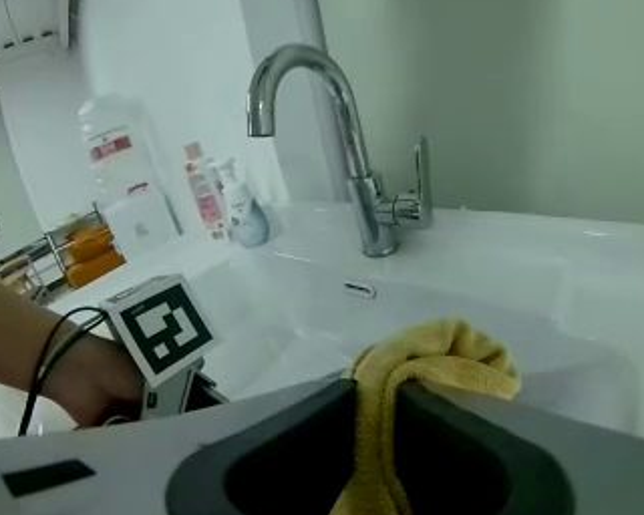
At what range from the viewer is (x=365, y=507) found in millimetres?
98

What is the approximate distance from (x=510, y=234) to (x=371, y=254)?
177mm

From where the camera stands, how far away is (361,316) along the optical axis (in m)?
0.393

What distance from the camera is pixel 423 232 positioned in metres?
0.376

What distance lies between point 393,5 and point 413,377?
21.94 inches

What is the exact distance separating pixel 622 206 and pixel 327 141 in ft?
1.831

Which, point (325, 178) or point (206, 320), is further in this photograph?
point (325, 178)

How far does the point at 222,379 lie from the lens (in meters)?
0.472

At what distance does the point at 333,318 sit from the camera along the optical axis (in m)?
0.439

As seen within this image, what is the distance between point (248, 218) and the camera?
21.93 inches

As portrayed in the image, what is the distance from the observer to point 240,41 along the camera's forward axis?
49.6 cm

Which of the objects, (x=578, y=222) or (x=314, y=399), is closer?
(x=314, y=399)

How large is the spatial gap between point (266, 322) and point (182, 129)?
0.729 metres

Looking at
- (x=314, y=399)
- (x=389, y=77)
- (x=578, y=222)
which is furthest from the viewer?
(x=389, y=77)

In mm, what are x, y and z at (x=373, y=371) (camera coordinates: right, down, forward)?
(18, 41, 105)

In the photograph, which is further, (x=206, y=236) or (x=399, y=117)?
(x=206, y=236)

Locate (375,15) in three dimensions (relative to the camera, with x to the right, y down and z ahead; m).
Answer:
(0.079, -0.424, 0.435)

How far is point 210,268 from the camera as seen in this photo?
1.846 feet

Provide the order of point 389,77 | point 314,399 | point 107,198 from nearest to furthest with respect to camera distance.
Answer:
point 314,399, point 389,77, point 107,198

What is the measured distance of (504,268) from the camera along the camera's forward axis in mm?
287

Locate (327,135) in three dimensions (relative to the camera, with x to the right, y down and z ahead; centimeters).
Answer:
(0.6, -26.3, 62.9)

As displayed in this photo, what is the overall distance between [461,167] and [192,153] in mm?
504

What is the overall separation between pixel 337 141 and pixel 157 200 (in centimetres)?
120.0
